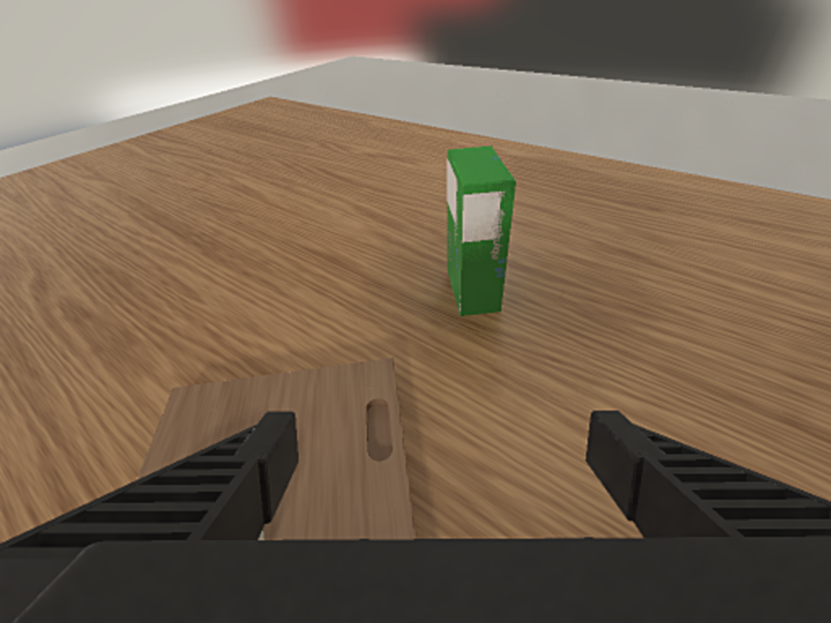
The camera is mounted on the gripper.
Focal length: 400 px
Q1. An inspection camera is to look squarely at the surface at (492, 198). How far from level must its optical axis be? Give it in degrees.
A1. 0 deg.

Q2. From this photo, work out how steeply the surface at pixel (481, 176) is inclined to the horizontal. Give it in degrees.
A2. 2 deg.

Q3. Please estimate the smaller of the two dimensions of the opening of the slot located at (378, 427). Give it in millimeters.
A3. 11 mm.

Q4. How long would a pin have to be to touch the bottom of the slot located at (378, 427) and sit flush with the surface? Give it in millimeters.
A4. 4 mm.

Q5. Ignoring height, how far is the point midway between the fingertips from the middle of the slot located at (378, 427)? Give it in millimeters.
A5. 44 mm.

